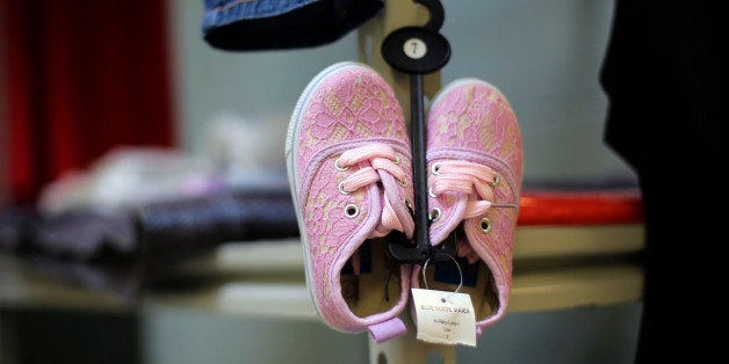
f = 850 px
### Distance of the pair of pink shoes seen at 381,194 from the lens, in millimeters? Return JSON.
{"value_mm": 467}

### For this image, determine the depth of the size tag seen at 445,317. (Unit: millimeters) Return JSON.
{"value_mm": 452}

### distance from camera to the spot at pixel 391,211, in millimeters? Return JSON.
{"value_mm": 457}

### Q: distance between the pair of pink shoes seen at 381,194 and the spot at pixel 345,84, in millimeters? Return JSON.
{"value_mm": 67}

